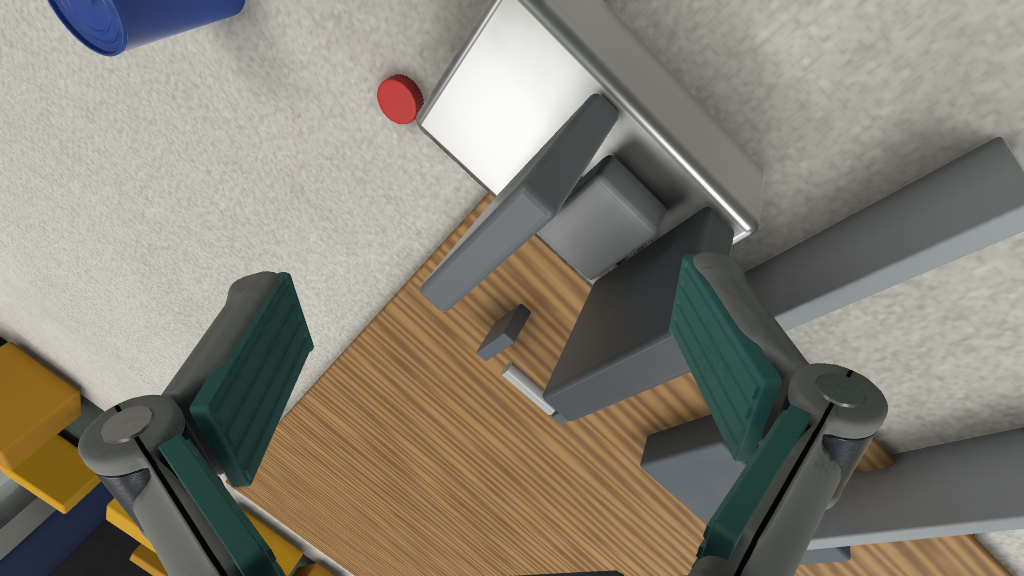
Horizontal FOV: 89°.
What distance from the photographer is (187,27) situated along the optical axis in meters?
0.393

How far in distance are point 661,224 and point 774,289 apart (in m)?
0.109

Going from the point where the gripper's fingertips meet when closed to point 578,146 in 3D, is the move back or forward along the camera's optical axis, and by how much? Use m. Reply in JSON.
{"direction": "forward", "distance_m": 0.108}

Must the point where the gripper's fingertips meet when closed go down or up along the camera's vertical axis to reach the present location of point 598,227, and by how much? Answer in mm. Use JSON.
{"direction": "up", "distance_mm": 38}

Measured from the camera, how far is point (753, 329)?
0.104 m

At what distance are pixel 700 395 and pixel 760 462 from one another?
426mm

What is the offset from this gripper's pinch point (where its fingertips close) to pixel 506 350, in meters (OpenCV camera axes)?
(0.000, 0.063, 0.413)

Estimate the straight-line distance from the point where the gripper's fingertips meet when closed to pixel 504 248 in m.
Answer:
0.099

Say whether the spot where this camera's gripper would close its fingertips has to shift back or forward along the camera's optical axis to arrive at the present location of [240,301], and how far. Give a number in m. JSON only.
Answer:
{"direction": "back", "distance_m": 0.019}

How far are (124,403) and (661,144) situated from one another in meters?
0.268

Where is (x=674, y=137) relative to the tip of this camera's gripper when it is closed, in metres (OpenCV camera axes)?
(0.095, -0.086, 0.152)

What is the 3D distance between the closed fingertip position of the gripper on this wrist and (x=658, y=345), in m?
0.121

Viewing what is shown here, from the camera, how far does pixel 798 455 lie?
0.081 m

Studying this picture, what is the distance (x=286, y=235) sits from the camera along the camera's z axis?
0.599 metres

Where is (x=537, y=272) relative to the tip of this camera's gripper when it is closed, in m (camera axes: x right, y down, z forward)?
(0.028, -0.017, 0.328)

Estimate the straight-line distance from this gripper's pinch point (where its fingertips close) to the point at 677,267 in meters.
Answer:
0.159

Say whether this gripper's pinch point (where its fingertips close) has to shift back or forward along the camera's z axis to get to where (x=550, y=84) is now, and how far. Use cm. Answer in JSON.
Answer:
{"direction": "forward", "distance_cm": 15.6}

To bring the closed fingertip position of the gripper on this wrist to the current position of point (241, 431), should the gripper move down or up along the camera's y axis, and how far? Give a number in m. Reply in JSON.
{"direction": "down", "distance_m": 0.025}

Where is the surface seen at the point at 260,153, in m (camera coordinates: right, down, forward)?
(-0.255, -0.137, 0.530)

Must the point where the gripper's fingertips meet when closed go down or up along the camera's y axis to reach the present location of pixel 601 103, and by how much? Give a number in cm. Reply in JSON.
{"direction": "up", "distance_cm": 10.1}
